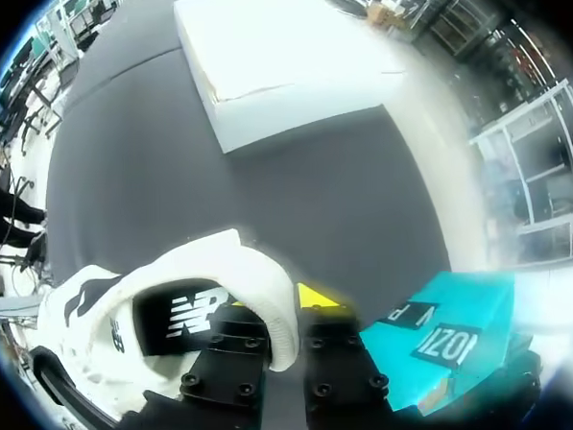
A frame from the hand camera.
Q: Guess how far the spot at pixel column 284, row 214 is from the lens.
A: Around 250 millimetres.
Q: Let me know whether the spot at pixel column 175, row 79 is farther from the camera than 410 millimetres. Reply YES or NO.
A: NO.
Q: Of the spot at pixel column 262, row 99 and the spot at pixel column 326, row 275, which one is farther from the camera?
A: The spot at pixel column 326, row 275.
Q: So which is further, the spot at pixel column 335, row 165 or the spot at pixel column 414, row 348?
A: The spot at pixel column 335, row 165.
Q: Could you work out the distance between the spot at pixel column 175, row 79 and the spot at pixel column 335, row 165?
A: Around 316 millimetres.
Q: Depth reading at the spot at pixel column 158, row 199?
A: Around 226 millimetres.
